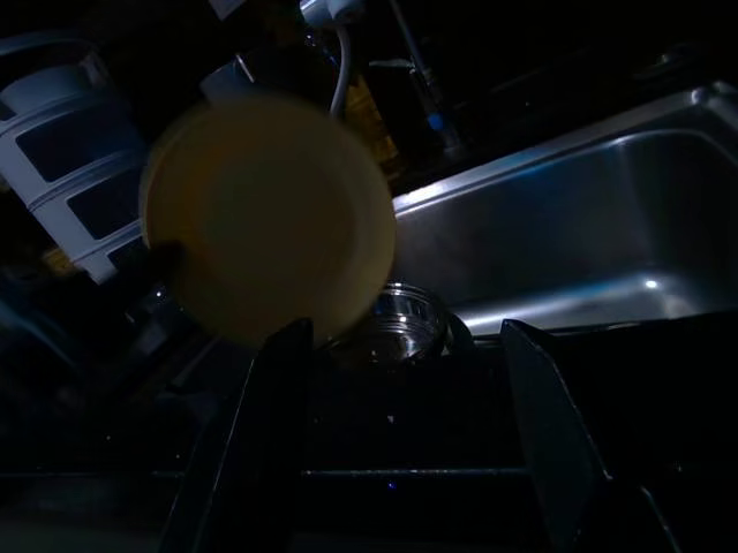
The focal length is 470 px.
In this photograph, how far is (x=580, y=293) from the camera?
54.8cm

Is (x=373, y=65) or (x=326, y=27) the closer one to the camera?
(x=326, y=27)

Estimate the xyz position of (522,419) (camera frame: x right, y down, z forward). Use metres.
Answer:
(0.032, 0.031, 0.095)

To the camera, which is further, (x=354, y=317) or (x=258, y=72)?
(x=258, y=72)

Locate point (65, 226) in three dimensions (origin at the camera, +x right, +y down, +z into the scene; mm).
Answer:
(-454, -61, 710)

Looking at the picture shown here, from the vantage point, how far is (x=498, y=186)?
0.53m

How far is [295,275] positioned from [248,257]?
0.04m

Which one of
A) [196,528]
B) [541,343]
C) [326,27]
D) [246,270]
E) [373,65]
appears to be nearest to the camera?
[196,528]

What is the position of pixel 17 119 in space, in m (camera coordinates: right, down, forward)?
(-0.481, -0.205, 0.654)

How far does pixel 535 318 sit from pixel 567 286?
0.05 metres

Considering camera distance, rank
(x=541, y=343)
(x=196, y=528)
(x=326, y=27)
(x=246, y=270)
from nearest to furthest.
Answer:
(x=196, y=528) → (x=541, y=343) → (x=246, y=270) → (x=326, y=27)

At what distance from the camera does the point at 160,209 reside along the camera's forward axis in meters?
0.31

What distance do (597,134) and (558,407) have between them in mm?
476

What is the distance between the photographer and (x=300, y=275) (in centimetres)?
34.7

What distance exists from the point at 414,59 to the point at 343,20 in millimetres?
146

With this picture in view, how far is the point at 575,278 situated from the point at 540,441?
51.1 cm

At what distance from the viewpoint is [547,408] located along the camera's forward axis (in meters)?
0.09

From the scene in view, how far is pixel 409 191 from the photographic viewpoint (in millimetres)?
602

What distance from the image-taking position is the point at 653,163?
0.45 metres

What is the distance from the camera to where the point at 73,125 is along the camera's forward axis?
2.284ft

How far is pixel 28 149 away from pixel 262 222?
539 mm

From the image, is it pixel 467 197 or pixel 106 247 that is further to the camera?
pixel 106 247

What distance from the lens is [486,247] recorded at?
1.892ft
